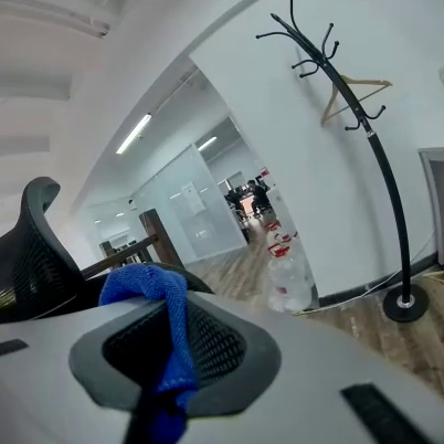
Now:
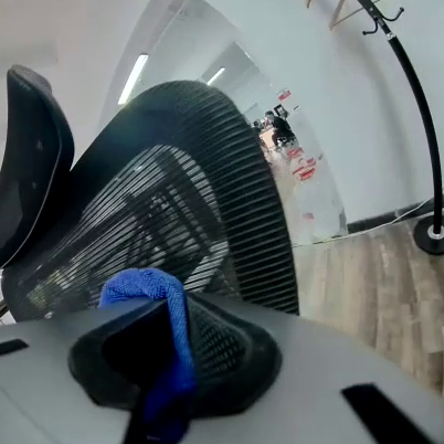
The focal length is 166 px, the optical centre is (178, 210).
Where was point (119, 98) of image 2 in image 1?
[118, 149]
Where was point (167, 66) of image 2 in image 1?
[166, 128]
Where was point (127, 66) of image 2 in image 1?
[132, 122]
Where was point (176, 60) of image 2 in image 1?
[175, 124]
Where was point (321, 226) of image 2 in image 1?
[294, 300]
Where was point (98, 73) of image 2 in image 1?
[103, 123]
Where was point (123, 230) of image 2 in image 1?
hidden
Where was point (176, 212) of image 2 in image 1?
hidden
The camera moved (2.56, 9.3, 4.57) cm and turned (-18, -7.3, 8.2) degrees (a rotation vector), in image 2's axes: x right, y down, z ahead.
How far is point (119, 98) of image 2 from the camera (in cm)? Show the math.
In image 1: (118, 149)
Lens distortion: too large to triangulate
Depth by eye ≈ 174.7 cm
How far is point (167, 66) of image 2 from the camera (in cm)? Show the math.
In image 1: (166, 128)
Lens distortion: too large to triangulate
Depth by eye ≈ 252.5 cm
